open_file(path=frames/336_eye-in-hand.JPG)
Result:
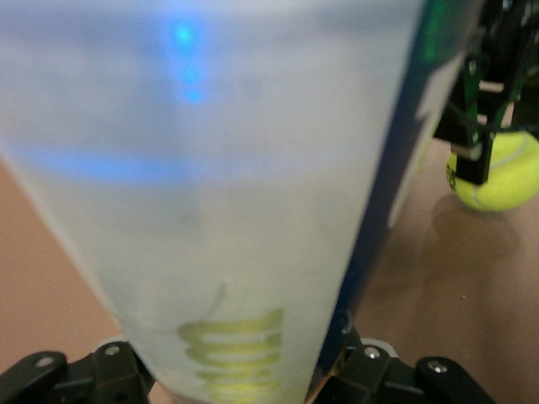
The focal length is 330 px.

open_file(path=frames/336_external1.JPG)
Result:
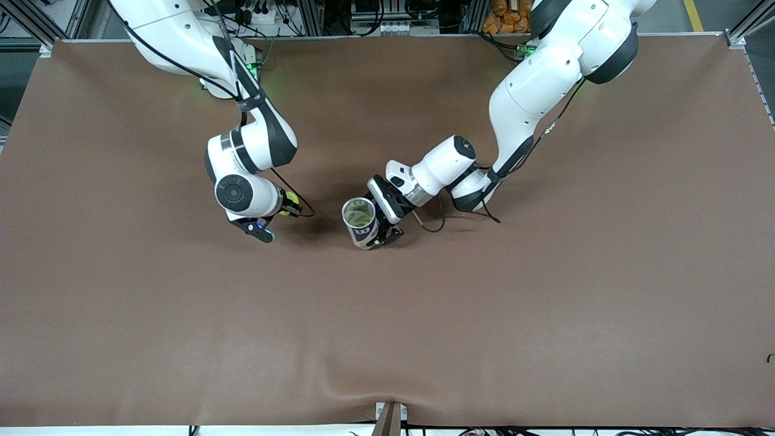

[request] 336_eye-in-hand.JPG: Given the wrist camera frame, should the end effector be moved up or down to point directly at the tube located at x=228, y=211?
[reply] up
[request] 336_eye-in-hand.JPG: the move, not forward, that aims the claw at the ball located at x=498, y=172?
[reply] 17.5 cm to the right / 7.9 cm up
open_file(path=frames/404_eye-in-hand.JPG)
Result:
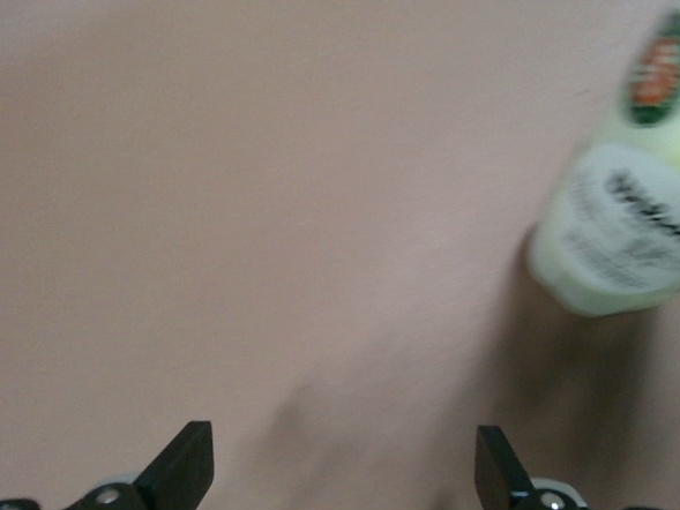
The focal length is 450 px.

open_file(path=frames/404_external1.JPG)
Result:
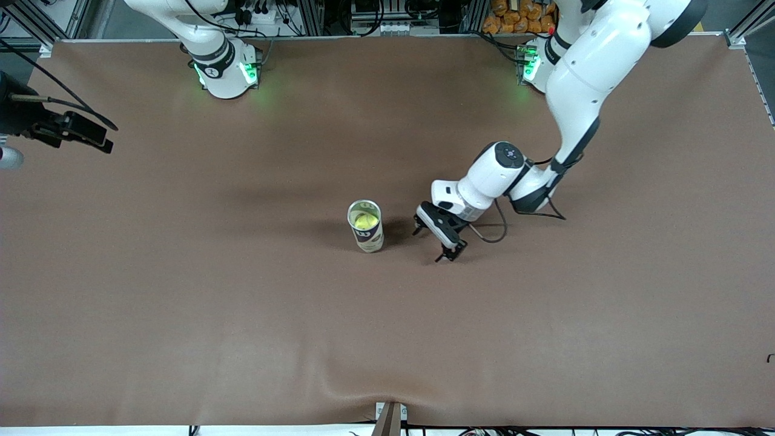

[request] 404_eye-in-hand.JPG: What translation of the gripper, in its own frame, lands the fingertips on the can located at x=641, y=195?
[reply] 9.8 cm to the right / 9.2 cm up / 1.2 cm back
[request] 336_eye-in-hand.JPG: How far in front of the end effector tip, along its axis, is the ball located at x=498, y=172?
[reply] 7.8 cm
